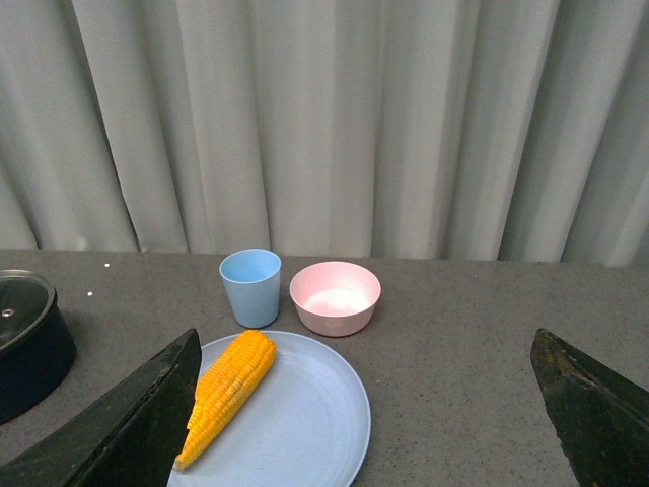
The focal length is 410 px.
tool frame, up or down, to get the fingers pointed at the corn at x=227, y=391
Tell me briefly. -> It's down.
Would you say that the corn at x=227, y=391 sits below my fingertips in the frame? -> Yes.
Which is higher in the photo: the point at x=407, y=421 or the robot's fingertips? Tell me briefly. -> In the photo, the robot's fingertips appear higher than the point at x=407, y=421.
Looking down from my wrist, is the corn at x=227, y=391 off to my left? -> Yes.
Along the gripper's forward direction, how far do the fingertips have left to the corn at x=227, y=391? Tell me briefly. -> Something like 18.7 cm.
